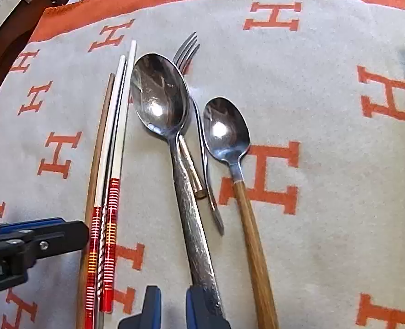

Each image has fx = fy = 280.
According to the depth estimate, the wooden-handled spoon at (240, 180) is 0.156m from the camera.
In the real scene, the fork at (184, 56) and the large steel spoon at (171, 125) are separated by 0.073m, point to point.
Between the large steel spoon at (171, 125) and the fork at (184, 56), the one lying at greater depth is the fork.
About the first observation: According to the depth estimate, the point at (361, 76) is 0.162m from the camera.
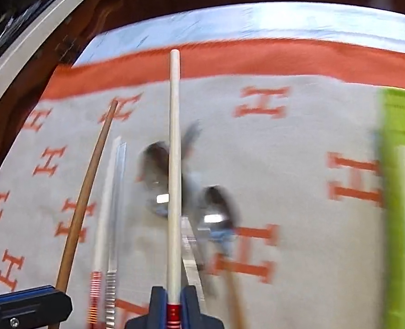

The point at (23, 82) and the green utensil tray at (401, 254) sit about 0.586m from each other.
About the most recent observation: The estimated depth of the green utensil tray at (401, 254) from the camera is 0.134m.
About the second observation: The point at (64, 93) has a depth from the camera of 0.399m.
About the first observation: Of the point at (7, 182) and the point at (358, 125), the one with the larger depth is the point at (7, 182).
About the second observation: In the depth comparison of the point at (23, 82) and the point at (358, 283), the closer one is the point at (358, 283).
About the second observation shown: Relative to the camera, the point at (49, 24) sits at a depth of 0.469m.
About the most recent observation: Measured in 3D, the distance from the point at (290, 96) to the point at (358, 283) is 0.177m.
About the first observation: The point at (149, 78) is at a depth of 0.179m.
